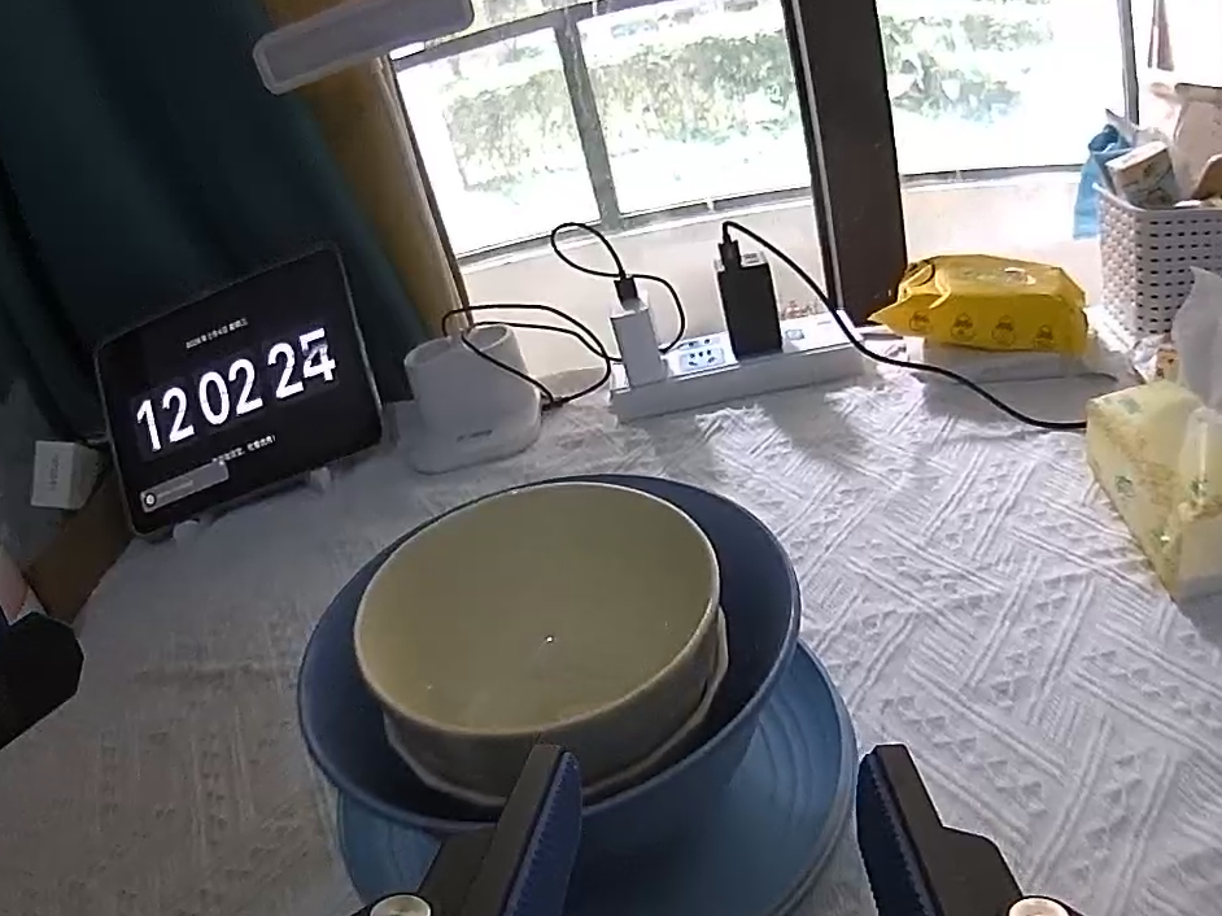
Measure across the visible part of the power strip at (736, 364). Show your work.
Real size: about 17.5 cm
Opposite edges: (611, 389), (848, 343)
Apparent size = sqrt((848 - 611)^2 + (389 - 343)^2) = 241 px
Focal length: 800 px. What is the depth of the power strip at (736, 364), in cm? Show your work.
Distance = focal length * real size / apparent size = 800 * 17.5 / 241 = 58.1 cm
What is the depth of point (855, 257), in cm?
67.1
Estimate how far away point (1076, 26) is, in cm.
168.0
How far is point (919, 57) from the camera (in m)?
1.765
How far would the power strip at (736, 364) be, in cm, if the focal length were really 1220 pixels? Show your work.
Distance = focal length * real size / apparent size = 1220 * 17.5 / 241 = 88.6 cm
